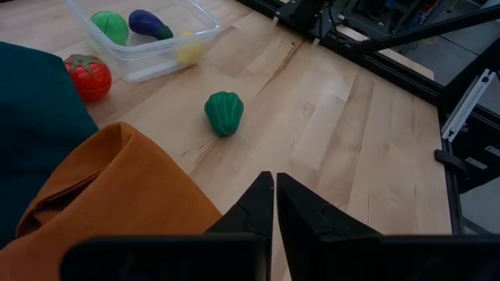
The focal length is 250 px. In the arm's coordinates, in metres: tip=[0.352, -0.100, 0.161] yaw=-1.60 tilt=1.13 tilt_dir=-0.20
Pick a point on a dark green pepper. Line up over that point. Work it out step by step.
Dark green pepper: pixel (223, 112)
Where the gripper would land: below the image
Error right in the image ≈ -0.005 m
Error up in the image ≈ 0.180 m
Image right, in the arm's axes = (cos(yaw), sin(yaw)) = (cos(-1.60), sin(-1.60)) = (-0.029, -1.000)
Image up, in the arm's axes = (-sin(yaw), cos(yaw)) = (1.000, -0.029)
Move = error right × image right + error up × image up = -0.005 × (-0.029, -1.000) + 0.180 × (1.000, -0.029) = (0.180, 0.000) m
Target = tip + move = (0.352, -0.100) + (0.180, 0.000) = (0.532, -0.100) m
Length of the move = √(0.180² + 0.000²) = 0.180 m
Lined up before moving (within 0.02 m)? 0.180 ≥ 0.02, so no
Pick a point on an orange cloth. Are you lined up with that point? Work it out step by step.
Orange cloth: pixel (116, 194)
Where the gripper would land: below the image
Error right in the image ≈ -0.077 m
Error up in the image ≈ 0.030 m
Image right, in the arm's axes = (cos(yaw), sin(yaw)) = (cos(-1.60), sin(-1.60)) = (-0.029, -1.000)
Image up, in the arm's axes = (-sin(yaw), cos(yaw)) = (1.000, -0.029)
Move = error right × image right + error up × image up = -0.077 × (-0.029, -1.000) + 0.030 × (1.000, -0.029) = (0.032, 0.076) m
Target = tip + move = (0.352, -0.100) + (0.032, 0.076) = (0.384, -0.024) m
Length of the move = √(0.032² + 0.076²) = 0.082 m
Lined up (within 0.02 m)? 0.082 ≥ 0.02, so no
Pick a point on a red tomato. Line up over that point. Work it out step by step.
Red tomato: pixel (87, 76)
Where the gripper would land: below the image
Error right in the image ≈ -0.159 m
Error up in the image ≈ 0.178 m
Image right, in the arm's axes = (cos(yaw), sin(yaw)) = (cos(-1.60), sin(-1.60)) = (-0.029, -1.000)
Image up, in the arm's axes = (-sin(yaw), cos(yaw)) = (1.000, -0.029)
Move = error right × image right + error up × image up = -0.159 × (-0.029, -1.000) + 0.178 × (1.000, -0.029) = (0.183, 0.154) m
Target = tip + move = (0.352, -0.100) + (0.183, 0.154) = (0.535, 0.054) m
Length of the move = √(0.183² + 0.154²) = 0.239 m
Lined up before moving (within 0.02 m)? 0.239 ≥ 0.02, so no
